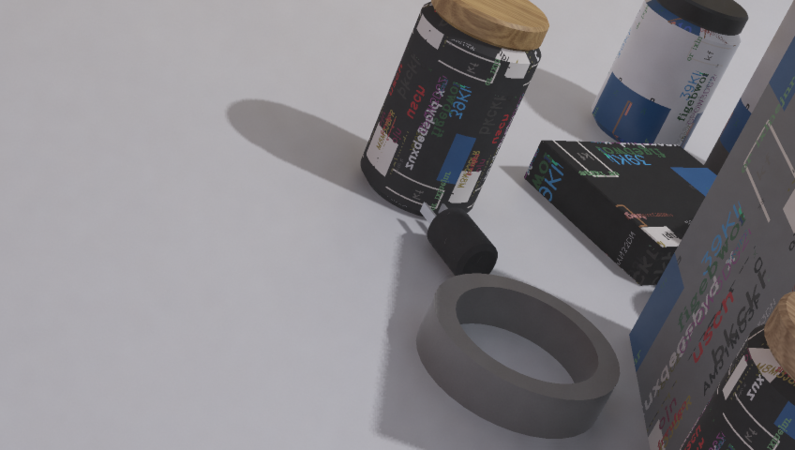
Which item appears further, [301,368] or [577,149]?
[577,149]

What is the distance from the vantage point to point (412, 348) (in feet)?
2.050

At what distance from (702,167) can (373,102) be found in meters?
0.238

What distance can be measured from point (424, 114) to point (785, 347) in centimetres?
30.7

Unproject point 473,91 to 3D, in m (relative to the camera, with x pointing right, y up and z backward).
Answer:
(0.042, 0.074, -0.704)

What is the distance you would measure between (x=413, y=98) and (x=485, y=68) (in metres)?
0.046

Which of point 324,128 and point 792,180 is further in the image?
point 324,128

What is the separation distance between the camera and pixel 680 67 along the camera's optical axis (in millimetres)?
933

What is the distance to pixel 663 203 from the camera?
81.8cm

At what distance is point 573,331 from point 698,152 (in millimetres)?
412

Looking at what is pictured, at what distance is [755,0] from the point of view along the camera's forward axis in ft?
5.170

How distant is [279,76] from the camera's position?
33.35 inches

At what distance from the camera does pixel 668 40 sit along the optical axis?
3.049 feet

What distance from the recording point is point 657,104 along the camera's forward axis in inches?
37.32

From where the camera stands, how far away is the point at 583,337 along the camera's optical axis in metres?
0.650

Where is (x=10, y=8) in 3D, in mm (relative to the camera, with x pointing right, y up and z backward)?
(-237, 133, -785)

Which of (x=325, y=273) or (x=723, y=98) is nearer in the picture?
(x=325, y=273)
